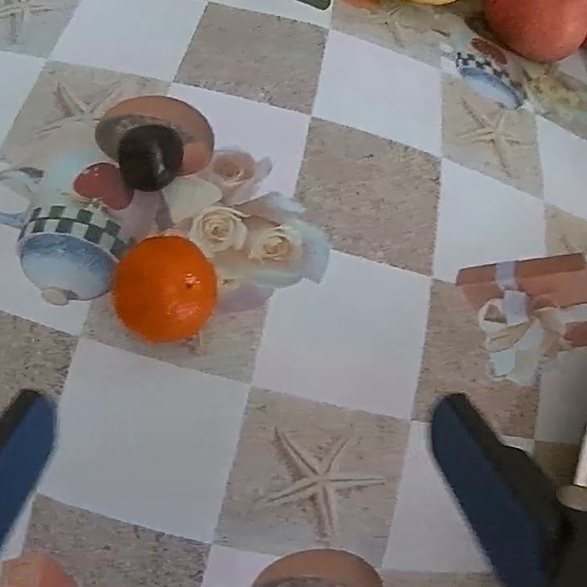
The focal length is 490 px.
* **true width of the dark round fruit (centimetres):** 2.6
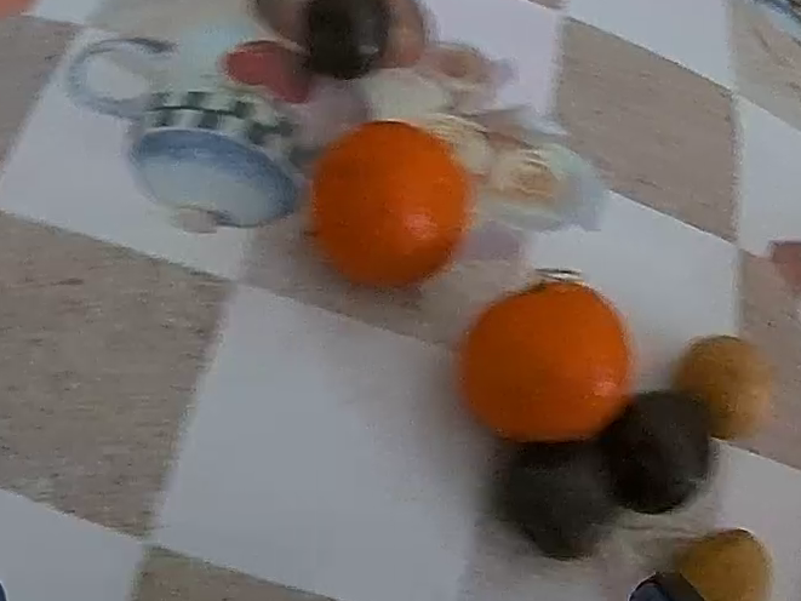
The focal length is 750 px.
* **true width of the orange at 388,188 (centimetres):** 3.4
